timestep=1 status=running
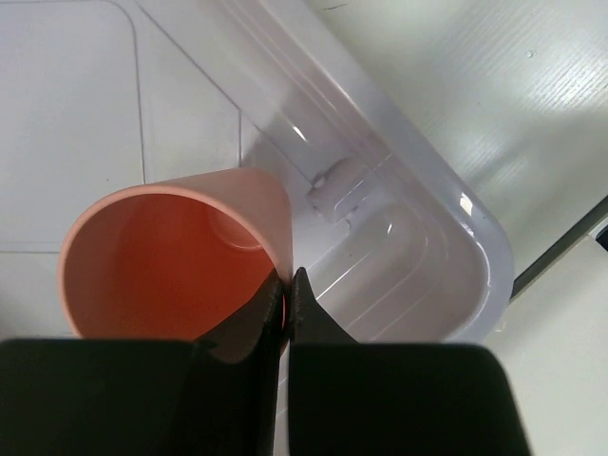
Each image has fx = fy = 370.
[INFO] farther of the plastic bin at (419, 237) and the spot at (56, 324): the spot at (56, 324)
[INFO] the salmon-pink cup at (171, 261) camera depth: 20 cm
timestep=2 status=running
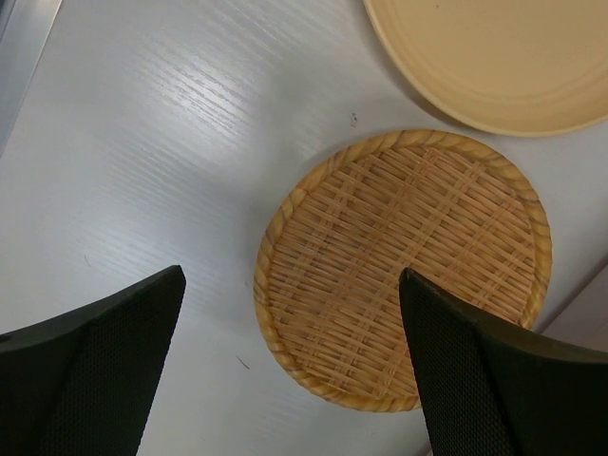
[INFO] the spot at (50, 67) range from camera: 19 cm
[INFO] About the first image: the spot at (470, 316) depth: 19 cm
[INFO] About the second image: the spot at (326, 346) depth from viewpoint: 23 cm
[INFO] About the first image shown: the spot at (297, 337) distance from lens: 8 cm
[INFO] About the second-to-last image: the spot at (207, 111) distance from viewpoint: 28 cm
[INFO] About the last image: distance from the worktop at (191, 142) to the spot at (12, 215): 11 cm
